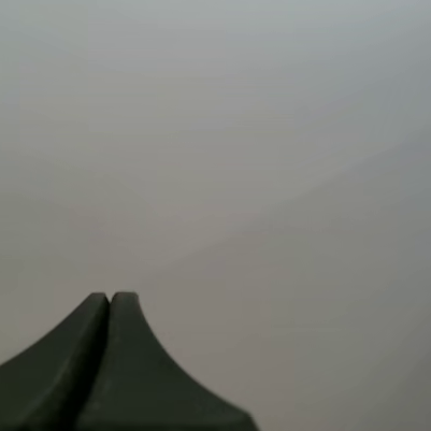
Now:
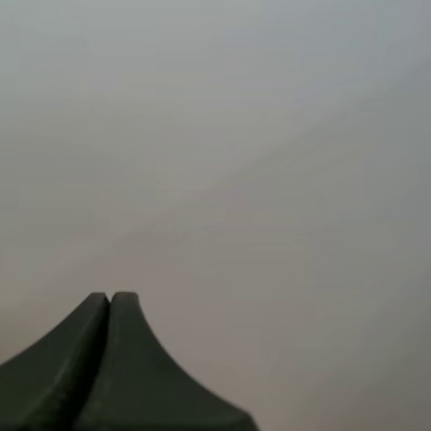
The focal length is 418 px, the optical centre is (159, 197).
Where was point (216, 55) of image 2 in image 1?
[200, 135]
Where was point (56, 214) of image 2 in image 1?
[37, 275]
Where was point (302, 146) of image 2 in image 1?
[277, 223]
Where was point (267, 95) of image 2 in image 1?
[245, 173]
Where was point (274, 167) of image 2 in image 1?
[251, 240]
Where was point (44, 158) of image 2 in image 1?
[30, 220]
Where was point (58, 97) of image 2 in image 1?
[49, 163]
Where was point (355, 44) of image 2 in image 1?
[326, 133]
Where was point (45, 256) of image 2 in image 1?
[22, 316]
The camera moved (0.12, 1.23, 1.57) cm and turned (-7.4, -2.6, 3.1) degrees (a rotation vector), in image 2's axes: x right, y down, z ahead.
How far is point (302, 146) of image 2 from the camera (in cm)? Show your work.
In image 1: (277, 223)
Lens distortion: small
With the camera's turn undone = (277, 223) rotated by (7.4, 2.6, -3.1) degrees = (298, 162)
Disparity in y = 162 - 146 = 16 px
Pixels from centre = 162 - 197 = -35 px
Depth = (focal length · move down - pixels from centre · move ahead) / disparity = (418 · 1.23 - (-35) · 1.57) / 16 = (514.14 - (-54.95)) / 16 = 569.09 / 16 = 35.6 cm
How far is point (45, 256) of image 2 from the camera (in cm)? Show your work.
In image 1: (22, 316)
Lens distortion: small
With the camera's turn undone = (22, 316) rotated by (7.4, 2.6, -3.1) degrees = (51, 265)
Disparity in y = 265 - 256 = 9 px, too small to triangulate
Depth ≈ 41.6 cm
